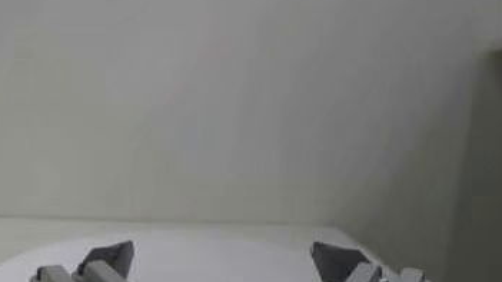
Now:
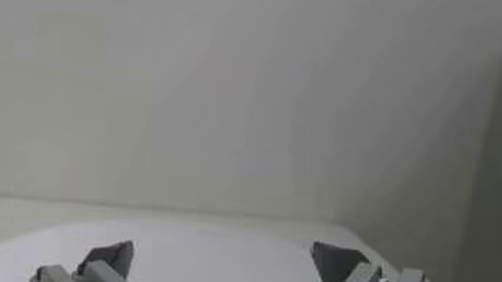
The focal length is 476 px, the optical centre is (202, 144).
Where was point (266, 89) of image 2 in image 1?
[253, 99]
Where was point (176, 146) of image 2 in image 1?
[169, 159]
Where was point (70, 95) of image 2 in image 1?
[64, 115]
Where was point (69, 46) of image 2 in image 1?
[60, 68]
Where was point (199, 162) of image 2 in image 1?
[192, 173]
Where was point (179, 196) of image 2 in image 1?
[175, 208]
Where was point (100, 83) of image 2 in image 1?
[93, 102]
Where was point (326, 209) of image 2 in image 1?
[319, 212]
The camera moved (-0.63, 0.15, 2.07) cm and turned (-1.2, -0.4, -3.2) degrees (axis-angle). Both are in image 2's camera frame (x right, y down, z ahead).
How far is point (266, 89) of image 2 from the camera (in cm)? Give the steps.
Same point in image 1: (253, 99)
Lens distortion: small
Without the rotation = (253, 99) rotated by (1.2, 0.4, 3.2) degrees = (259, 92)
Disparity in x = 259 - 266 = -7 px, too small to triangulate
Depth ≈ 66.1 cm
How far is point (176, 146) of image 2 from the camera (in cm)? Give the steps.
Same point in image 1: (169, 159)
Lens distortion: small
Without the rotation = (169, 159) rotated by (1.2, 0.4, 3.2) degrees = (172, 147)
Disparity in x = 172 - 176 = -4 px, too small to triangulate
Depth ≈ 65.9 cm
